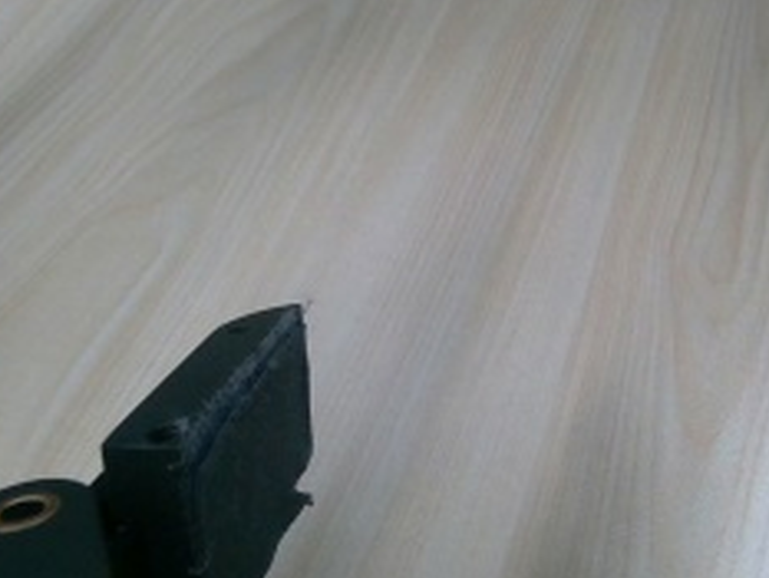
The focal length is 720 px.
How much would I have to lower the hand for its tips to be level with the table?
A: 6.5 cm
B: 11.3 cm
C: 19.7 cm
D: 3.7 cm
A
